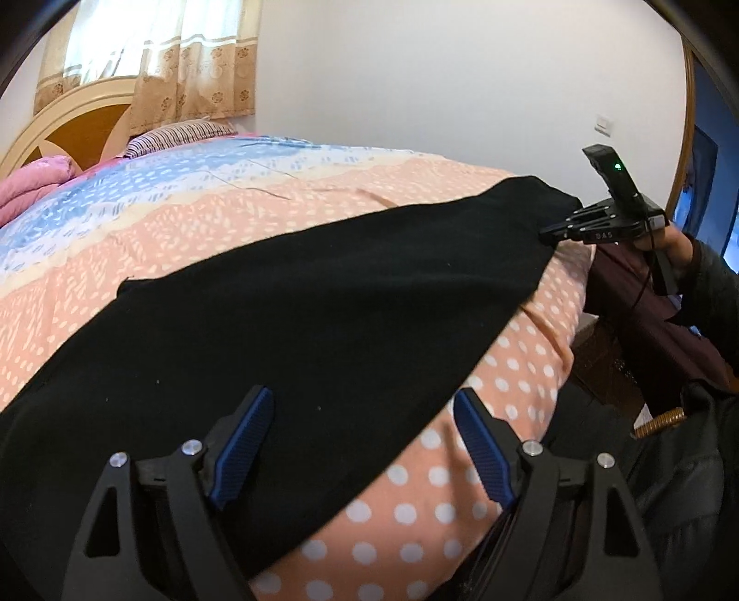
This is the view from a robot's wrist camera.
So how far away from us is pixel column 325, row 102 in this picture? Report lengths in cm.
157.1 centimeters
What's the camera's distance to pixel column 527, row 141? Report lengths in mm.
939 millimeters
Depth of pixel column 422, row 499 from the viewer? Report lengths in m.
0.102 meters
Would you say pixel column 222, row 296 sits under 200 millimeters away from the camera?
yes
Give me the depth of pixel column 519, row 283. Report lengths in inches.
8.7 inches
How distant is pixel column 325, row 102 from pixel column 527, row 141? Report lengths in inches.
54.7 inches
